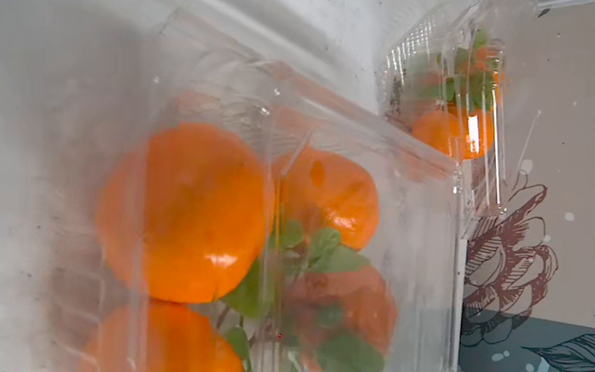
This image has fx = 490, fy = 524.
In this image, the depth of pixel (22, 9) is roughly 16.0 cm.
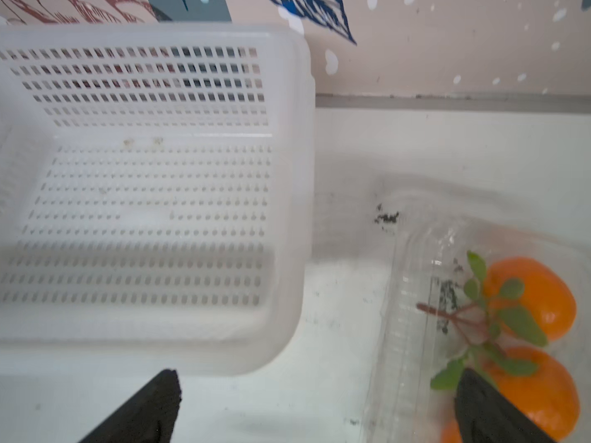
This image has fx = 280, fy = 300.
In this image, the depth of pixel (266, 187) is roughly 31.0 cm.
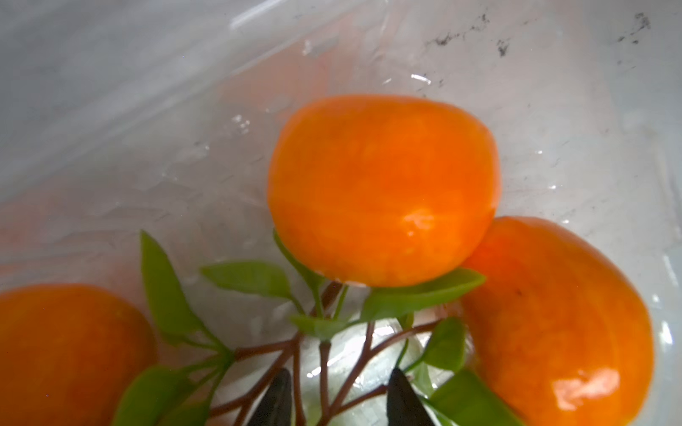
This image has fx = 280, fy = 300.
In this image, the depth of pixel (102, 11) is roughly 9.8 cm.
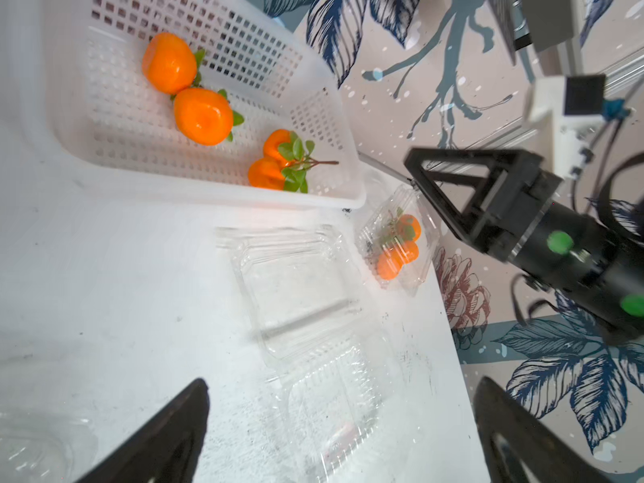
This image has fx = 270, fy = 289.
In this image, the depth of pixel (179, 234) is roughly 31.7 cm.
